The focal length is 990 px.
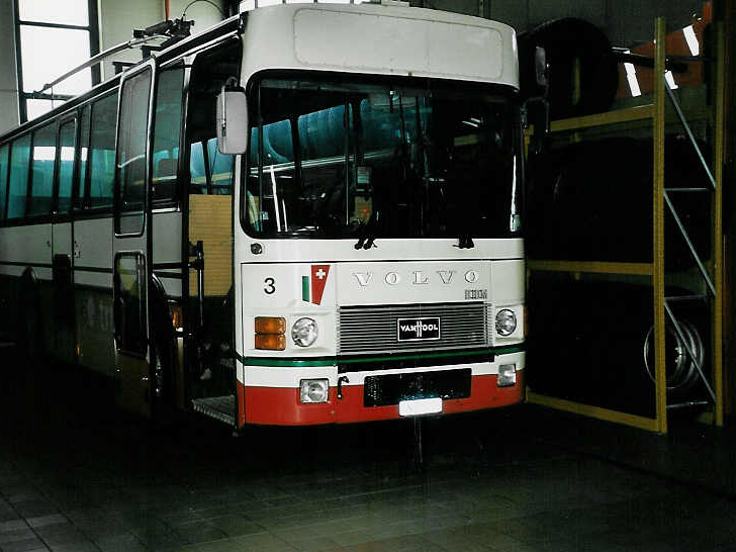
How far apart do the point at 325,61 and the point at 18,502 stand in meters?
3.47

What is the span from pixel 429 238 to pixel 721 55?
127 inches

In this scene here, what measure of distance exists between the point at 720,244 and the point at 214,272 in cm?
415

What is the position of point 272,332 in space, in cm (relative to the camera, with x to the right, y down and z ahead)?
(-62, 36, 639)

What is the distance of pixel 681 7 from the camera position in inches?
626

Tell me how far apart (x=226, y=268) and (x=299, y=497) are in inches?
78.1

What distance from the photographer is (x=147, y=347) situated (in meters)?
7.71

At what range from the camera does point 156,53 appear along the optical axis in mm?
8190

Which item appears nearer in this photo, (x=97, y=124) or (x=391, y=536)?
(x=391, y=536)

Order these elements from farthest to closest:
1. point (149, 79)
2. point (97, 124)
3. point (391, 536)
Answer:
point (97, 124), point (149, 79), point (391, 536)

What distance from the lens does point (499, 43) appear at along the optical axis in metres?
7.18

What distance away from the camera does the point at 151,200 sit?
777 centimetres

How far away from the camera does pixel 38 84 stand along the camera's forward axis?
1914 cm

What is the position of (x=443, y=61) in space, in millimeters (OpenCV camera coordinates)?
(524, -1496, 6924)

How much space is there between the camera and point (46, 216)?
1099 centimetres

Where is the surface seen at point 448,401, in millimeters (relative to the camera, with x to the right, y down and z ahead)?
(552, 865, 6842)

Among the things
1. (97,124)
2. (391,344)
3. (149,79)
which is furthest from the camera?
(97,124)

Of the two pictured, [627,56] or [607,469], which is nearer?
[607,469]

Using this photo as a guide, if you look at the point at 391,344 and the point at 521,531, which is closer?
the point at 521,531

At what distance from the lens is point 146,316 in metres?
7.74

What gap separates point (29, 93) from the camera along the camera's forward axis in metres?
18.5

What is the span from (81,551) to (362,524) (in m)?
1.58

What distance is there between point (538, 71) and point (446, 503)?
334 centimetres
